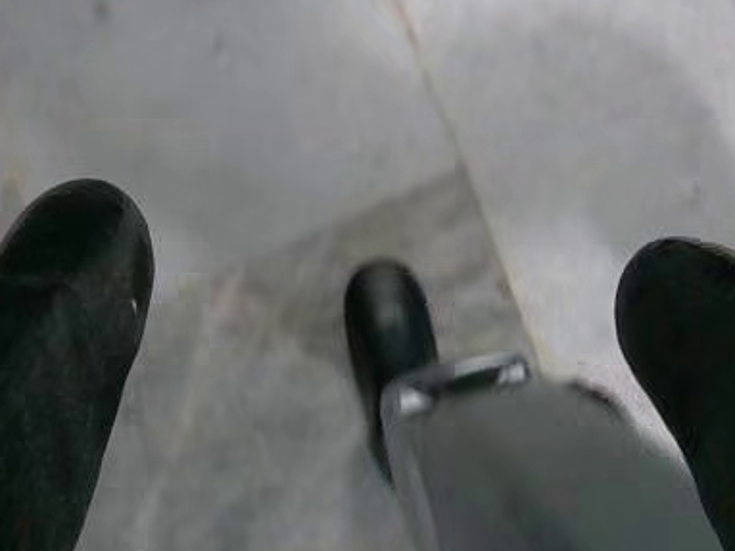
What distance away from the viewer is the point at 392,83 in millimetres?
643

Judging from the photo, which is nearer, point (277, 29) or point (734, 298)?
point (734, 298)

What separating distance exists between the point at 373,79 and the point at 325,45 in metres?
0.049

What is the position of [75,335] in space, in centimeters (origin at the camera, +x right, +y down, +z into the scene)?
(-2.9, 0.6, 7.6)

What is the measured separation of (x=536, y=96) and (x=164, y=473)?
0.441 meters

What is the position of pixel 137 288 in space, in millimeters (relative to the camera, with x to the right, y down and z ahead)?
(-29, 2, 99)

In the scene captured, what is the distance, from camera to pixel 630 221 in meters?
0.656

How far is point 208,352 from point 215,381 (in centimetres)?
2.5

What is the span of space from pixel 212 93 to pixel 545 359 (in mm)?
356

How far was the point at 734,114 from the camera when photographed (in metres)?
0.653

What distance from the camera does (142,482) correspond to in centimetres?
66.2

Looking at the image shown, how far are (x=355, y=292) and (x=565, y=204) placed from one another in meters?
0.189

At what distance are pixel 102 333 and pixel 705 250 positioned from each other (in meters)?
0.071

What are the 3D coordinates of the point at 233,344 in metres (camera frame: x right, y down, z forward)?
(-0.112, 0.057, 0.654)

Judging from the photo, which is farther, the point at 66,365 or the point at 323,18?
the point at 323,18

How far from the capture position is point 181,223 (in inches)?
25.50

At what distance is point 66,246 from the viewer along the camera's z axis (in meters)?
0.084

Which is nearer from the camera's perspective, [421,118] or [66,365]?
[66,365]

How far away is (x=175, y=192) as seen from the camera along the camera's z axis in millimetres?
646

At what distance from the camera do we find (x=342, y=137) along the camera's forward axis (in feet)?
2.116

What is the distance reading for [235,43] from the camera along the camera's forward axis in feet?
2.093
